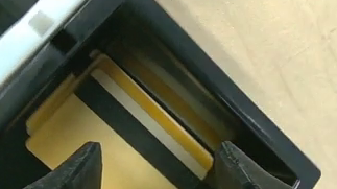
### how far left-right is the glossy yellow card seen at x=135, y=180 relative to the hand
left 13 millimeters

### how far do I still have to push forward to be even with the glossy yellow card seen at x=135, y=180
25 millimeters

